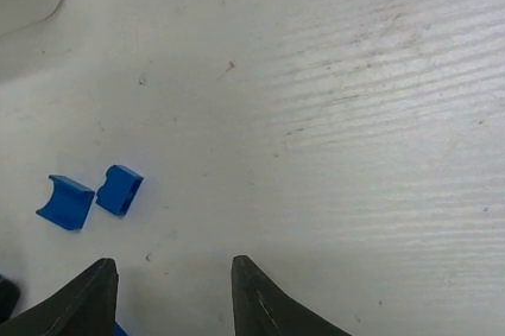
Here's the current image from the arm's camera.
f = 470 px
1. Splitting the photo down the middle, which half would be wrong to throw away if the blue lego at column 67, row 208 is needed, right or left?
left
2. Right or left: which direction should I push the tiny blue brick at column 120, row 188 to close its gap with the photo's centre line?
right
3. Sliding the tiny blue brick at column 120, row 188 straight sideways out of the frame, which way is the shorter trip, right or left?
left
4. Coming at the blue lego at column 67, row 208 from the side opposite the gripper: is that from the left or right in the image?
left
